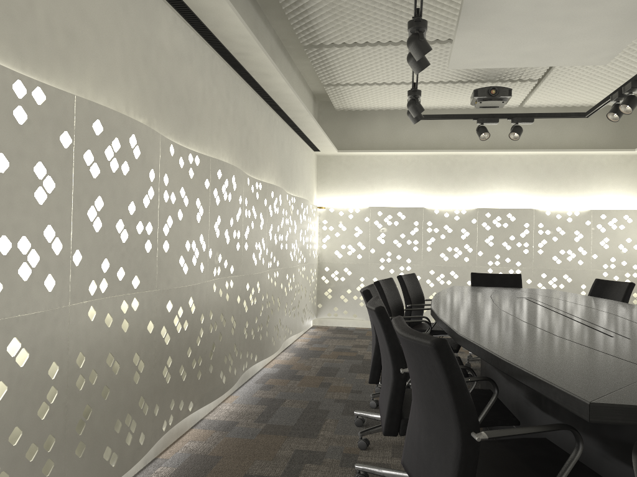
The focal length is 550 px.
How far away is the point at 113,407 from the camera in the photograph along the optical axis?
1962 millimetres

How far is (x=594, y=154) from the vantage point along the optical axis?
607cm

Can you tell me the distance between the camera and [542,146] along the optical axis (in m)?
6.16

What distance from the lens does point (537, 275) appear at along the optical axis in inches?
237

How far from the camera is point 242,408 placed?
3193mm

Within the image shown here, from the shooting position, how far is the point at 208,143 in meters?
3.01

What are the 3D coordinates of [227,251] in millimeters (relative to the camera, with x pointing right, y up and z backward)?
(-529, -75, -3227)

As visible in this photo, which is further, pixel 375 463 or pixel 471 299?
pixel 471 299

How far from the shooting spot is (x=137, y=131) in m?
2.06

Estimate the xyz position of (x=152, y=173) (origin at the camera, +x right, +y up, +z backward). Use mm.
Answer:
(-710, 279, -2364)

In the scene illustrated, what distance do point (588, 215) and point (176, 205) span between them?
4.96 m

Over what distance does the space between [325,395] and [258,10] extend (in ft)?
8.87

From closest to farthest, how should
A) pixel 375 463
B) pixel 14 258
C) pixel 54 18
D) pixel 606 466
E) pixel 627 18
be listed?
pixel 14 258 < pixel 606 466 < pixel 54 18 < pixel 375 463 < pixel 627 18

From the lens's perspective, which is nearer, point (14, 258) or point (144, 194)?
point (14, 258)

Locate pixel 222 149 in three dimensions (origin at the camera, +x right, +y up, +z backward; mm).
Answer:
(-564, 520, -3238)

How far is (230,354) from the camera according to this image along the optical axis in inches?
128

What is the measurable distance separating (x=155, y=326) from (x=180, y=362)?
340 millimetres

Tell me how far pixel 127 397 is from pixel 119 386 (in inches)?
2.9

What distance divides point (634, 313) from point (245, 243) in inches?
86.9

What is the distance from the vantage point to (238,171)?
3.30 metres

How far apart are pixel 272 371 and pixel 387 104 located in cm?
323

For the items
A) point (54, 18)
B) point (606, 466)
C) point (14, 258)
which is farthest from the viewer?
point (54, 18)
